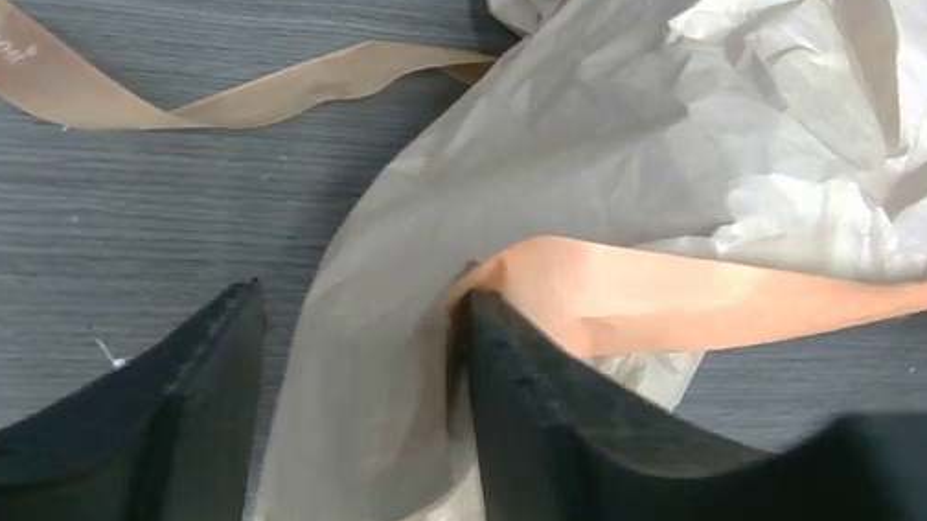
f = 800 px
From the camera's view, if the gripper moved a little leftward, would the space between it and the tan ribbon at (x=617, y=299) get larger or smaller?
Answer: Larger.
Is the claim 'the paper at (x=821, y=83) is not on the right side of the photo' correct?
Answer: No.
